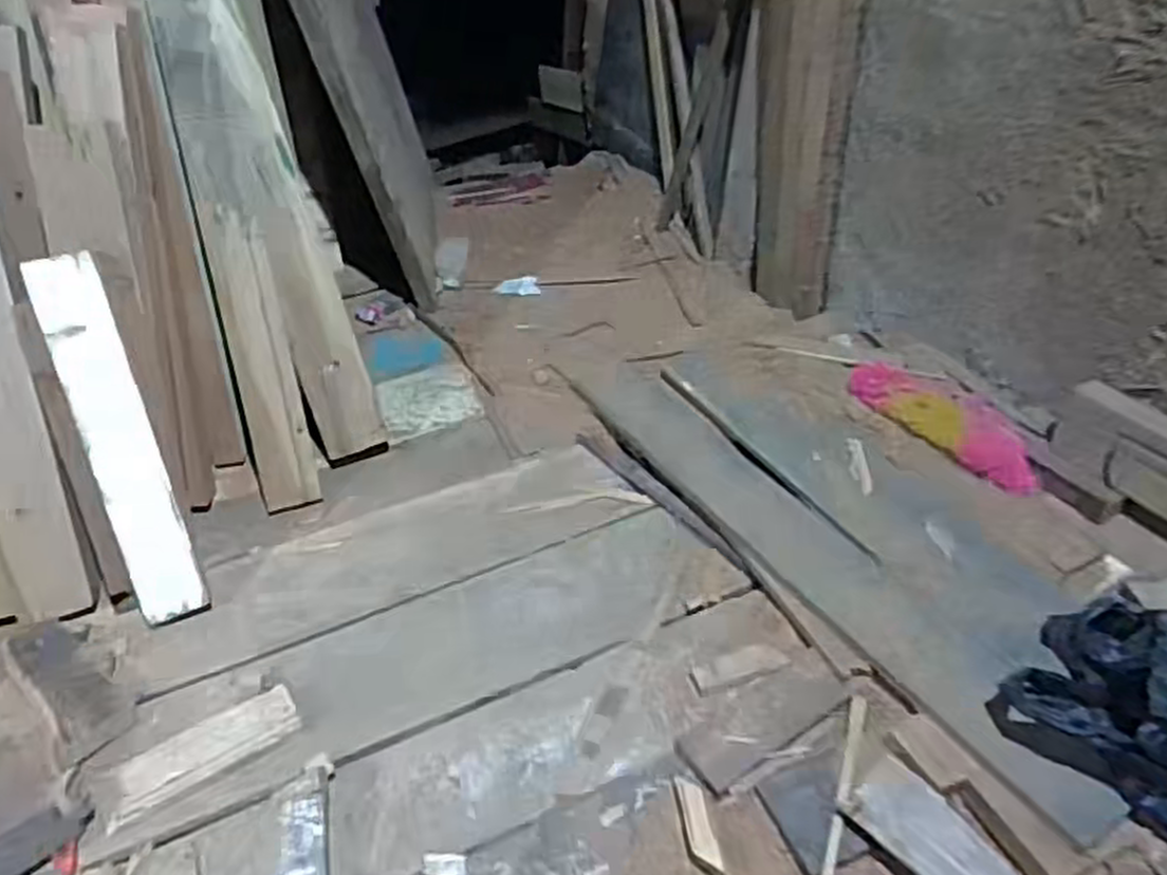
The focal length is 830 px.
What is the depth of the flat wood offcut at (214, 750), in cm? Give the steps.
Edges: (104, 812), (297, 707)
Physical size ≈ 25.1 cm
Size in the image = √((297 - 104)² + (812 - 707)²) = 220 px
Depth = focal length · physical size / size in the image = 830 · 25.1 / 220 = 94.7 cm
